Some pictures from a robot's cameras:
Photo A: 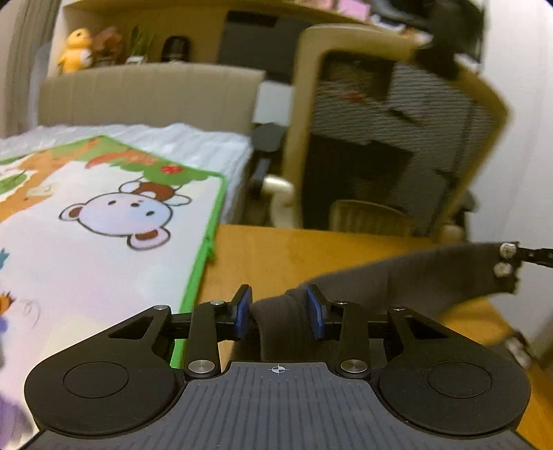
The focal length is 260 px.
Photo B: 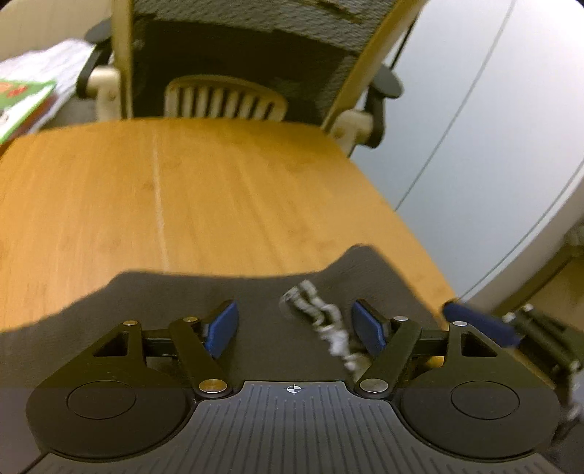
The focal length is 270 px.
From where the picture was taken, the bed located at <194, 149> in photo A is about 31.6 inches away.
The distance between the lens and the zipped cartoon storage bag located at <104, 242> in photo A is 11.0 inches.
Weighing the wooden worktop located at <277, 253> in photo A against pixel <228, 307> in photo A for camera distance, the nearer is pixel <228, 307> in photo A.
